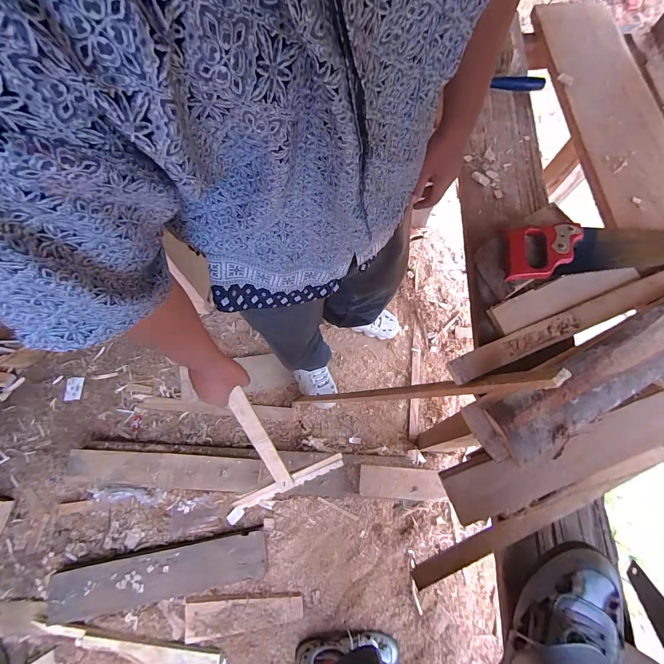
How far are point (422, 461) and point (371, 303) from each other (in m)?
0.561

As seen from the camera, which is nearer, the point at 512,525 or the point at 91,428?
the point at 512,525

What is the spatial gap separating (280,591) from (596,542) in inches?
35.82

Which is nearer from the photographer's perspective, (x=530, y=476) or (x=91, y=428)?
(x=530, y=476)

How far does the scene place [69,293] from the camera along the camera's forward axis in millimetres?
239

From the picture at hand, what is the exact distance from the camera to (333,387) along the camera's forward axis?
1.180m

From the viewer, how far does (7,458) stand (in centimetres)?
111.9

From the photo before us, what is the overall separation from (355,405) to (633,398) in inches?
32.47

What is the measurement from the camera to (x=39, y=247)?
0.687 feet

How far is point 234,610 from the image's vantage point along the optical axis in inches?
39.90

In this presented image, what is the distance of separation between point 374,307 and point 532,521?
65.8cm

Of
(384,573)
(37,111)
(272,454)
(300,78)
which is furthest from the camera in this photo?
(384,573)

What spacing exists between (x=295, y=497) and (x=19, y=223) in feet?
3.535

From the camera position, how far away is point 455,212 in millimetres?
1441

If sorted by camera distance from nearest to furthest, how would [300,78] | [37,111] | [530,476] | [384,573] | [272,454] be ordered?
[37,111], [300,78], [530,476], [272,454], [384,573]

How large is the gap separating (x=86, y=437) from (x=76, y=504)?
20.4 cm

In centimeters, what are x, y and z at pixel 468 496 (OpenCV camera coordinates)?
(18.3, 22.0, 46.2)

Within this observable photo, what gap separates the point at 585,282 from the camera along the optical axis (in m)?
0.570

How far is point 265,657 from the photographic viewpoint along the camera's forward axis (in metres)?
0.981

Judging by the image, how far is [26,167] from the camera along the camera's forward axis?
0.154 metres

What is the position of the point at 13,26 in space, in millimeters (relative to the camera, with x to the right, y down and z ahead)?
(-102, -98, 111)

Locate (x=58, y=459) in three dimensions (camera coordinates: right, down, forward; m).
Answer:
(-0.891, 0.416, 1.125)

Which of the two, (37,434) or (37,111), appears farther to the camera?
(37,434)
